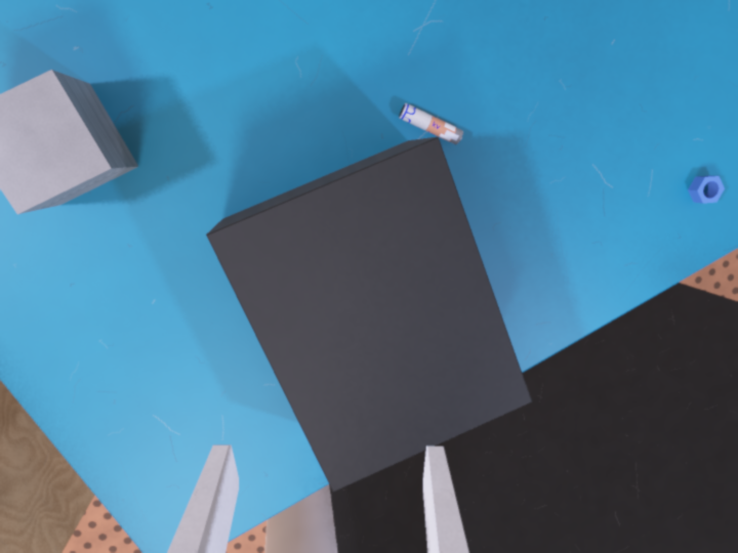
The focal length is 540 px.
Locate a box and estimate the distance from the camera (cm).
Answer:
(373, 309), 31.1 cm

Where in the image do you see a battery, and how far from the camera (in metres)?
(431, 124), 0.360 metres

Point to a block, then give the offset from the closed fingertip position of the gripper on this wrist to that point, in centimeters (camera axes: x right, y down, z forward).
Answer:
(56,142), offset (-15.7, -11.7, 15.7)

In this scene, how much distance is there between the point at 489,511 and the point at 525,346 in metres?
0.418

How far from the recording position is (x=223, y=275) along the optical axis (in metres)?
0.372

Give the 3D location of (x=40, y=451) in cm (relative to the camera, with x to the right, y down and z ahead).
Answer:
(-37.8, 20.1, 62.1)

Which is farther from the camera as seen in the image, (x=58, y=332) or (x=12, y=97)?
(x=58, y=332)

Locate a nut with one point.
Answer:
(712, 188)

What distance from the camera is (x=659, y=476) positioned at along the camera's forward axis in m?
0.652

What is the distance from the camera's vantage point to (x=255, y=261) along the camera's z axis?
0.968 ft

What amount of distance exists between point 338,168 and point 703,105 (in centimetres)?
27.2

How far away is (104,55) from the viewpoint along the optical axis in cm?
33.2

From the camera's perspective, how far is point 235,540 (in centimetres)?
127.2

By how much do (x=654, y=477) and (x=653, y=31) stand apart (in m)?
0.520

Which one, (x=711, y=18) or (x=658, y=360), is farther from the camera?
(x=658, y=360)

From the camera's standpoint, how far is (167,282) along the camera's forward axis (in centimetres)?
36.7

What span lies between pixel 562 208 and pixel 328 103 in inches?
7.28

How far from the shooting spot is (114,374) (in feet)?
1.231

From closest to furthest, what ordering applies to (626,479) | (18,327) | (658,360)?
(18,327) → (626,479) → (658,360)

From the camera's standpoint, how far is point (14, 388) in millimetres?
368

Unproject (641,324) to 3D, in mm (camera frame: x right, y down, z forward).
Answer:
(474, 83, 942)
